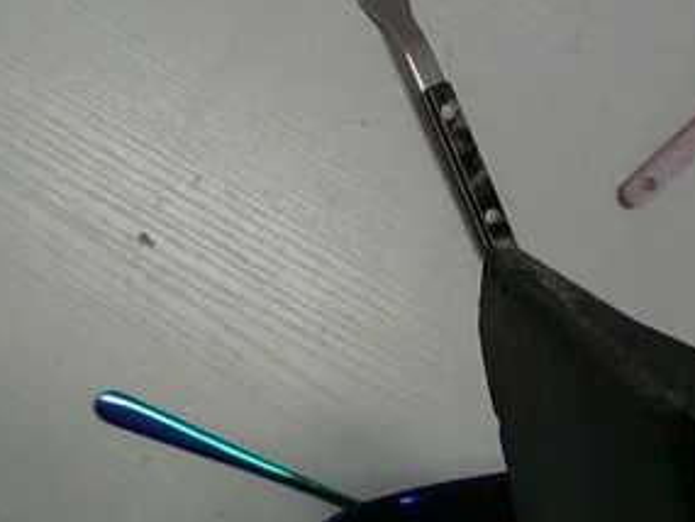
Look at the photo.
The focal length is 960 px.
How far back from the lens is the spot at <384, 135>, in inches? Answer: 15.5 in.
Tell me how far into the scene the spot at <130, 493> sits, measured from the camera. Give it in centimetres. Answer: 34.8 cm.
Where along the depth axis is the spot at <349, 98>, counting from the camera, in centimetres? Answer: 39.0 cm.
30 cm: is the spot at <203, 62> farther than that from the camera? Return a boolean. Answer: True
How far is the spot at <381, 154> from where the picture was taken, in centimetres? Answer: 39.3 cm.
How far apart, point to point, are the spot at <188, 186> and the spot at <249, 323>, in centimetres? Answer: 5.7 cm.
